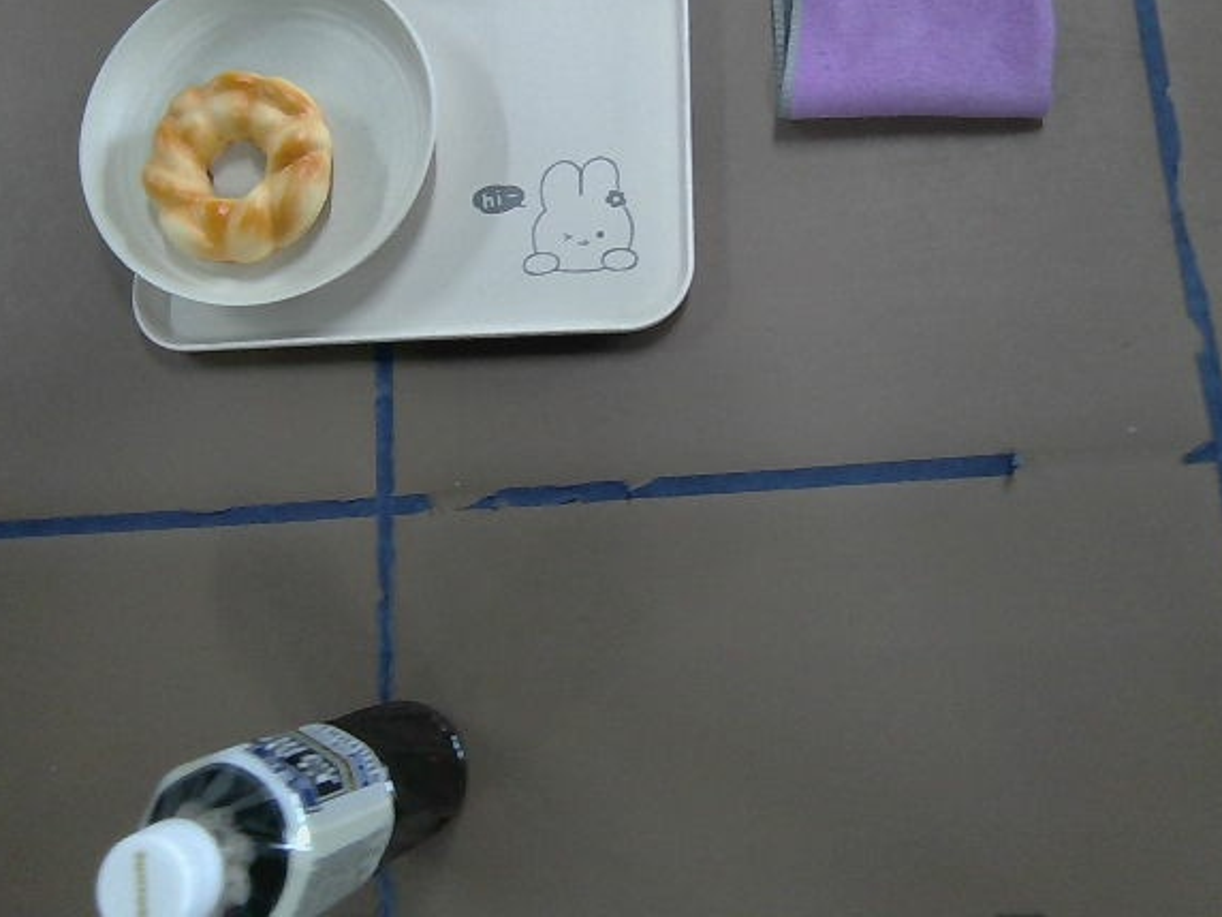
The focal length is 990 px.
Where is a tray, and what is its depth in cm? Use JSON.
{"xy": [550, 223], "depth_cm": 51.9}
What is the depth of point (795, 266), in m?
0.49
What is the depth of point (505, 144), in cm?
53.3
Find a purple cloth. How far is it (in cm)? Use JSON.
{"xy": [919, 9], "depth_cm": 49.2}
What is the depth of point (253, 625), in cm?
50.7
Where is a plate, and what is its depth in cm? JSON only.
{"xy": [302, 20], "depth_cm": 55.7}
